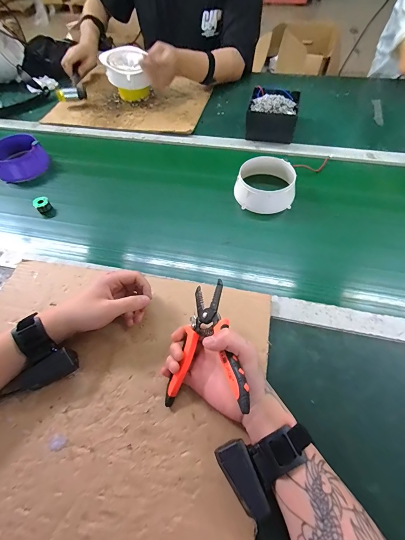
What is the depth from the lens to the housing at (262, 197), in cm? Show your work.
Edges: (234, 186), (295, 186)
True span parallel to the image plane ≈ 12.9 cm
Span in the image = 295 - 234 = 61 px
Focal length ≈ 280 px
Distance = focal length · true span / span in the image = 280 · 12.9 / 61 = 59.2 cm
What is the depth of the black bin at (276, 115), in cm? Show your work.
Edges: (276, 89), (268, 142)
True span parallel to the image plane ≈ 13.6 cm
Span in the image = √((276 - 268)² + (142 - 89)²) = 54 px
Distance = focal length · true span / span in the image = 280 · 13.6 / 54 = 70.5 cm
